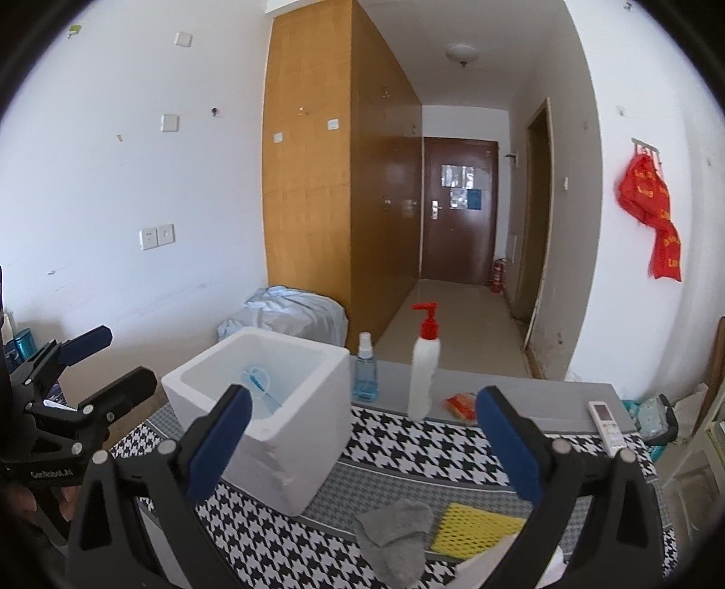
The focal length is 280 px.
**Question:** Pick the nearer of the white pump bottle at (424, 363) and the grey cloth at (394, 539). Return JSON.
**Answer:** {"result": "grey cloth"}

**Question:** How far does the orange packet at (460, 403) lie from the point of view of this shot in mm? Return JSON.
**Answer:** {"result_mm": 439}

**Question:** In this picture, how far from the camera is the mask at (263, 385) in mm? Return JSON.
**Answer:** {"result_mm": 375}

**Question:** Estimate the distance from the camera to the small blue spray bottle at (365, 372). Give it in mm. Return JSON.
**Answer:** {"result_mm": 472}

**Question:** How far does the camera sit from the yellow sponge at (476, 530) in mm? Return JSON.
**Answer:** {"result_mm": 226}

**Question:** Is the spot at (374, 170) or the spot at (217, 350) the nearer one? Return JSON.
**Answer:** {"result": "spot at (217, 350)"}

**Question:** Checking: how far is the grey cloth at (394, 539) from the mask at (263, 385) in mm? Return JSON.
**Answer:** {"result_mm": 275}

